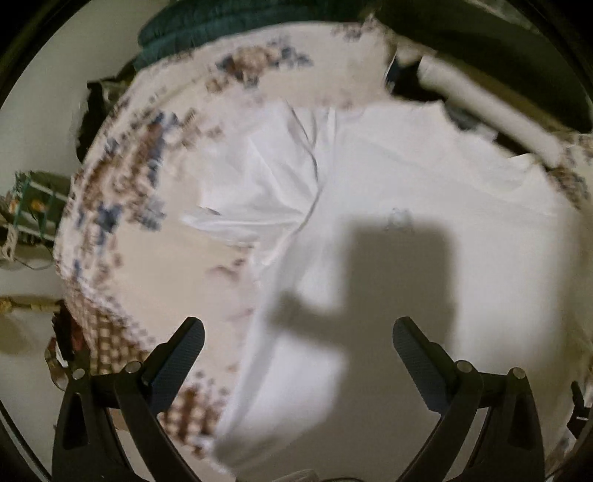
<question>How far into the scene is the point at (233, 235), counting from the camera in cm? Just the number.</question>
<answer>28.3</answer>
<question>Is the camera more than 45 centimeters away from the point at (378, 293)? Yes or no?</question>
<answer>No.</answer>
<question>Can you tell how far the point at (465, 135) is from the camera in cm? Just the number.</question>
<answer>24.0</answer>
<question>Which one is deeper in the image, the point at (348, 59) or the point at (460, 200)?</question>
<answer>point at (348, 59)</answer>
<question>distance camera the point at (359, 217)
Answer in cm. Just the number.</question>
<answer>25.0</answer>
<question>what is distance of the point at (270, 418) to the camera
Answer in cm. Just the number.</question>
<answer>22.7</answer>
